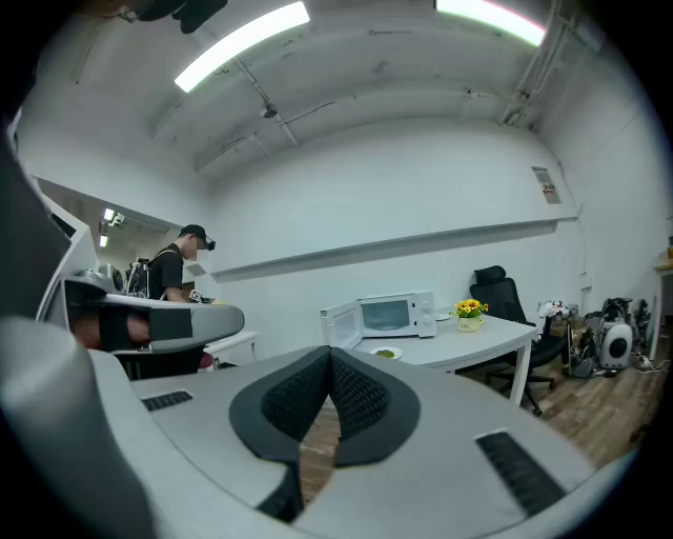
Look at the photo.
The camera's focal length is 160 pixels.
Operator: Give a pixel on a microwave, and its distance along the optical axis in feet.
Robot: (390, 314), 3.0 feet
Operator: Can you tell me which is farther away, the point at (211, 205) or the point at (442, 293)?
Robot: point at (211, 205)
